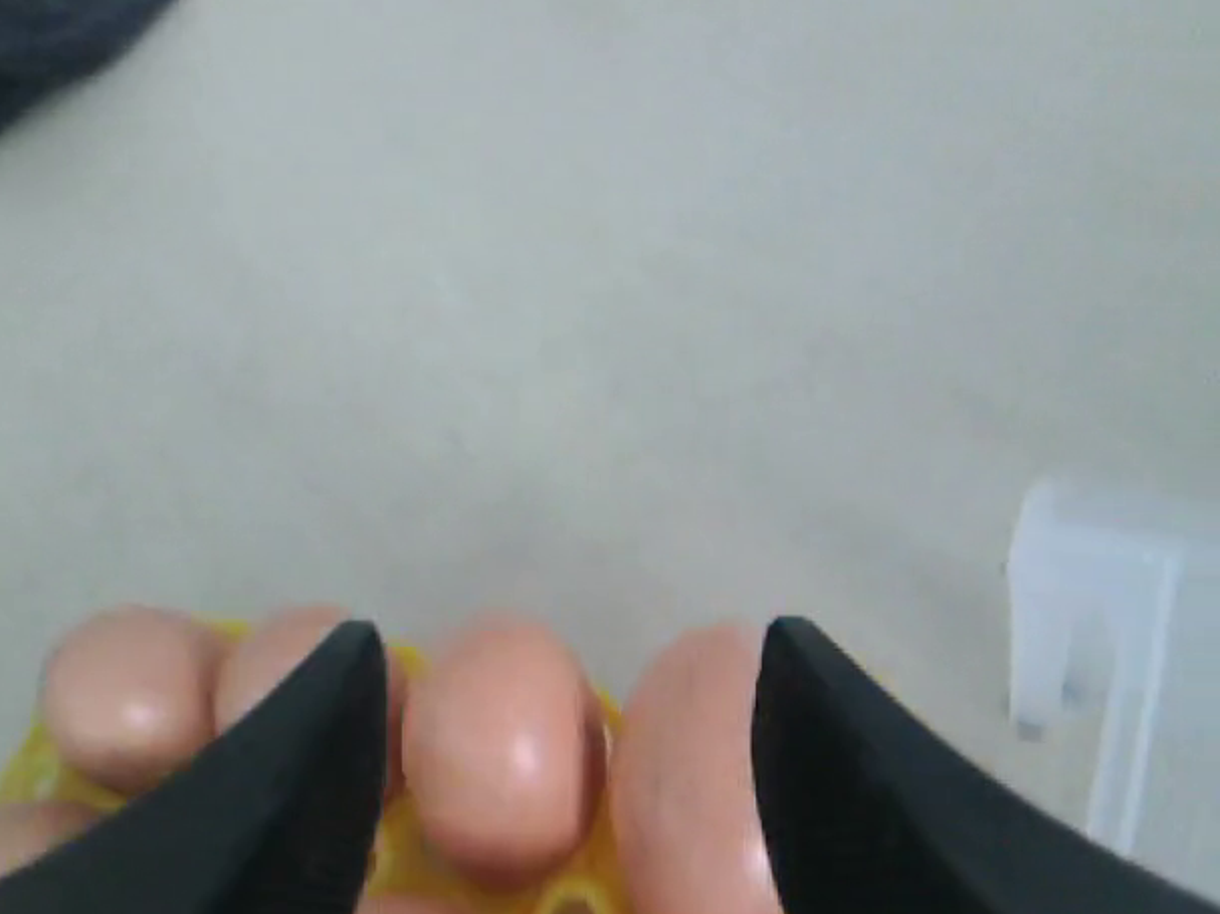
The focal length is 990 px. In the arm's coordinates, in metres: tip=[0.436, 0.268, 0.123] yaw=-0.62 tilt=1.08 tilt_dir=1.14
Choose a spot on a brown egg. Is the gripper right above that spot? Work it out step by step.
Brown egg: pixel (127, 686)
Where the gripper would land: (694, 899)
Gap right in the image ≈ -0.125 m
Gap up in the image ≈ 0.055 m
Image right, in the arm's axes = (cos(yaw), sin(yaw)) = (cos(-0.62), sin(-0.62)) = (0.814, -0.581)
Image up, in the arm's axes = (-sin(yaw), cos(yaw)) = (0.581, 0.814)
Move = gap right × image right + gap up × image up = -0.125 × (0.814, -0.581) + 0.055 × (0.581, 0.814) = (-0.070, 0.117) m
New position = tip + move = (0.436, 0.268) + (-0.070, 0.117) = (0.366, 0.385) m
Length of the move = √((-0.070)² + 0.117²) = 0.136 m
Lined up (within 0.02 m)? 0.136 ≥ 0.02, so no
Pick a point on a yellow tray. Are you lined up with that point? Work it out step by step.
Yellow tray: pixel (579, 908)
Where the gripper would land: (694, 899)
Gap right in the image ≈ -0.026 m
Gap up in the image ≈ 0.005 m
Image right, in the arm's axes = (cos(yaw), sin(yaw)) = (cos(-0.62), sin(-0.62)) = (0.814, -0.581)
Image up, in the arm's axes = (-sin(yaw), cos(yaw)) = (0.581, 0.814)
Move = gap right × image right + gap up × image up = -0.026 × (0.814, -0.581) + 0.005 × (0.581, 0.814) = (-0.018, 0.019) m
New position = tip + move = (0.436, 0.268) + (-0.018, 0.019) = (0.418, 0.287) m
Length of the move = √((-0.018)² + 0.019²) = 0.026 m
Lined up (within 0.02 m)? 0.026 ≥ 0.02, so no
